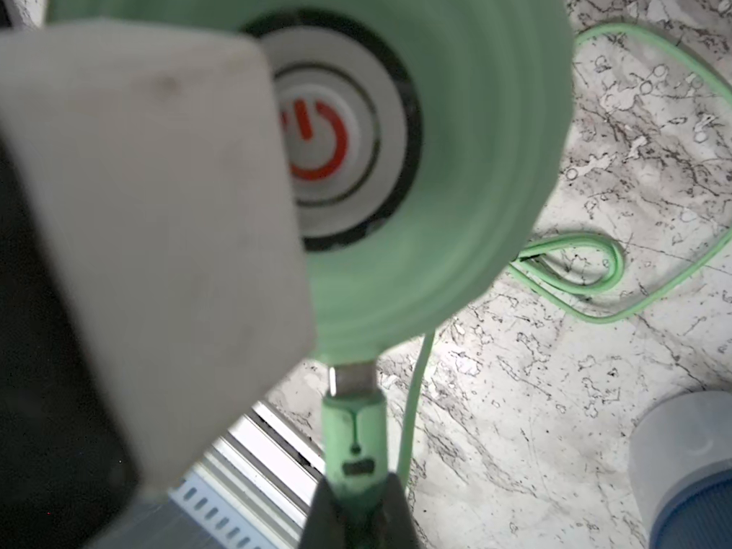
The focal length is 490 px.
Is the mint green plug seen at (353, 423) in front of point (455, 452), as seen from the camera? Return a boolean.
True

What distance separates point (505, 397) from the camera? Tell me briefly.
Point (505, 397) appears at a camera distance of 0.296 metres.

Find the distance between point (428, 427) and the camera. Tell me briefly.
Point (428, 427) is at a depth of 0.316 metres.

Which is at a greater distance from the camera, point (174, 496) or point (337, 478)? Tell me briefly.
Checking point (174, 496) against point (337, 478), the farther from the camera turns out to be point (174, 496).

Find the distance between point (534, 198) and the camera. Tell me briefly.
The distance from the camera to point (534, 198) is 0.071 metres.

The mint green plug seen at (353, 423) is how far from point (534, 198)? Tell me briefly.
Between point (534, 198) and the mint green plug seen at (353, 423), the distance is 0.045 metres.

